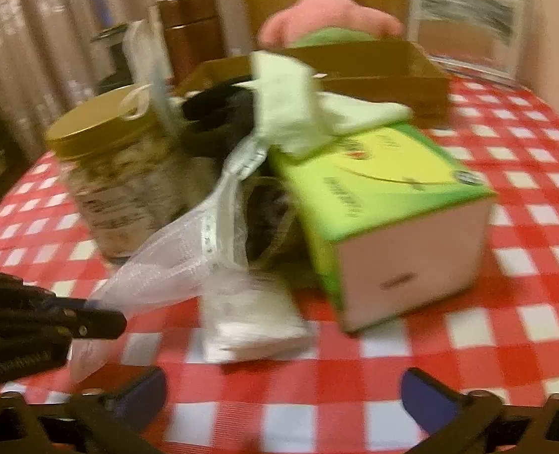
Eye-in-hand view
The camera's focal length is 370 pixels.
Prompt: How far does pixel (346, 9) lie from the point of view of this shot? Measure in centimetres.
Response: approximately 53.2 cm

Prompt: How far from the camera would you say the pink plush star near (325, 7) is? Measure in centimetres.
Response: approximately 53.1 cm

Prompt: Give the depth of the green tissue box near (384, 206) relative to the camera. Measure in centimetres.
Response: approximately 17.0 cm

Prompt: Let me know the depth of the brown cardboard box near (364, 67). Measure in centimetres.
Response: approximately 55.7 cm

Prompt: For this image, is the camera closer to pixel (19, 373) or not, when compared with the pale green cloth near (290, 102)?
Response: yes

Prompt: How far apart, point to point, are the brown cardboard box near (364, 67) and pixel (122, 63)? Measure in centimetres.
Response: approximately 44.2 cm

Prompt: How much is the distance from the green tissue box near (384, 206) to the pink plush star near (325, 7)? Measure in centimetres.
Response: approximately 50.5 cm

